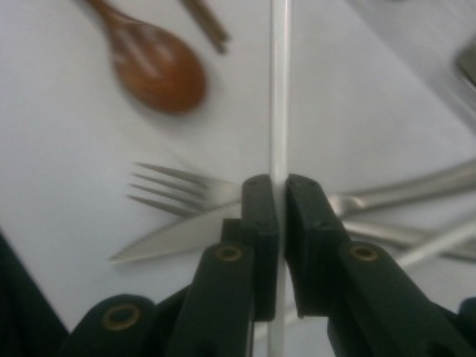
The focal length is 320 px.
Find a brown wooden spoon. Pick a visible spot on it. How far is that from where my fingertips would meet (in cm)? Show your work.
Where the fingertips would meet: at (275, 197), depth ~ 11.2 cm
Brown wooden spoon: at (158, 69), depth ~ 16.5 cm
Forward = object depth - fingertip depth = 16.5 - 11.2 = 5.3 cm
Right of the fingertips ~ -5.5 cm
Down from the fingertips ~ -6.3 cm
Straight-line distance = sqrt(forward**2 + right**2 + down**2) = sqrt(5.3**2 + (-5.5)**2 + (-6.3)**2) = 9.9 cm
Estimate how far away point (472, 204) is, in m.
0.181
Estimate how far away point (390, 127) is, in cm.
18.7
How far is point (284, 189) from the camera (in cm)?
9.1
